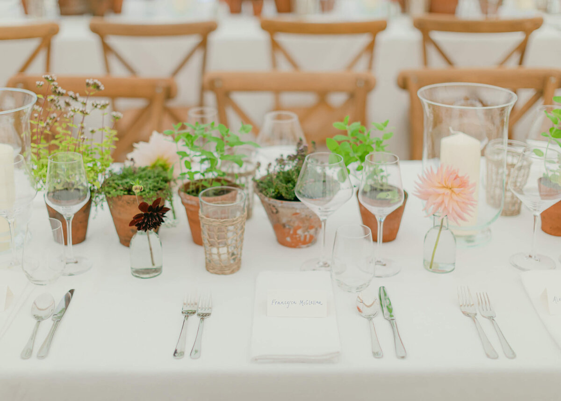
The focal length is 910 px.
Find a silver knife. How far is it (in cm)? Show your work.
Location: (392, 321)
Endpoints: (380, 287), (403, 357)
Span in the image = √((403 - 380)² + (357 - 287)²) = 74 px
Physical span ≈ 11.9 cm
Distance = focal length · physical span / span in the image = 910 · 11.9 / 74 = 146.3 cm
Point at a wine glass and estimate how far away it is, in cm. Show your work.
Location: (68, 199)
Endpoints: (62, 151), (75, 274)
Span in the image = √((75 - 62)² + (274 - 151)²) = 124 px
Physical span ≈ 21.1 cm
Distance = focal length · physical span / span in the image = 910 · 21.1 / 124 = 154.8 cm
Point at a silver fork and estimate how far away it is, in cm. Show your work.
Location: (472, 314)
Endpoints: (459, 287), (493, 359)
Span in the image = √((493 - 459)² + (359 - 287)²) = 80 px
Physical span ≈ 13.0 cm
Distance = focal length · physical span / span in the image = 910 · 13.0 / 80 = 147.9 cm
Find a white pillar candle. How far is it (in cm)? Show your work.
Location: (463, 162)
Endpoints: (457, 132), (476, 224)
Span in the image = √((476 - 457)² + (224 - 132)²) = 94 px
Physical span ≈ 17.3 cm
Distance = focal length · physical span / span in the image = 910 · 17.3 / 94 = 167.5 cm
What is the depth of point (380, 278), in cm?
157.9
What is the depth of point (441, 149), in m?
1.700
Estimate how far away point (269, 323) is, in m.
1.432
